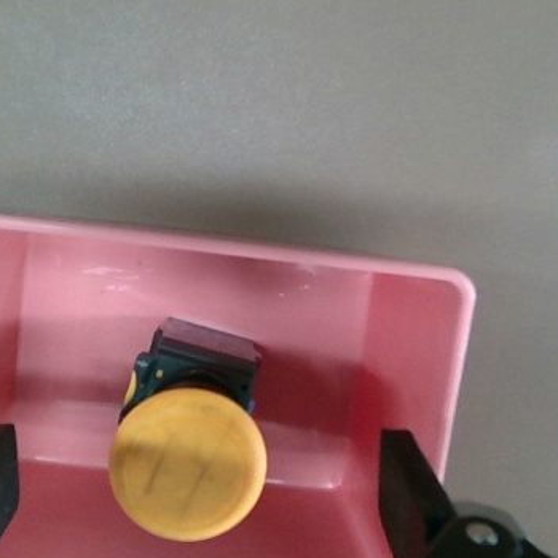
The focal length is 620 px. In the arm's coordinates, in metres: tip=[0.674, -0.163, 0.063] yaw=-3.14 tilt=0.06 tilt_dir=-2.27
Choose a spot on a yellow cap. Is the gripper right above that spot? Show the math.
Yellow cap: at (188, 471)
Where the gripper would land: (204, 443)
Gap right in the picture ≈ -0.004 m
Gap up in the picture ≈ -0.001 m
Picture right, in the arm's axes = (cos(yaw), sin(yaw)) = (cos(-3.14), sin(-3.14)) = (-1.000, -0.002)
Picture up, in the arm's axes = (-sin(yaw), cos(yaw)) = (0.002, -1.000)
Move = gap right × picture right + gap up × picture up = -0.004 × (-1.000, -0.002) + (-0.001) × (0.002, -1.000) = (0.004, 0.001) m
New position = tip + move = (0.674, -0.163) + (0.004, 0.001) = (0.678, -0.162) m
Length of the move = √(0.004² + 0.001²) = 0.004 m
Lined up (within 0.02 m)? 0.004 < 0.02, so yes
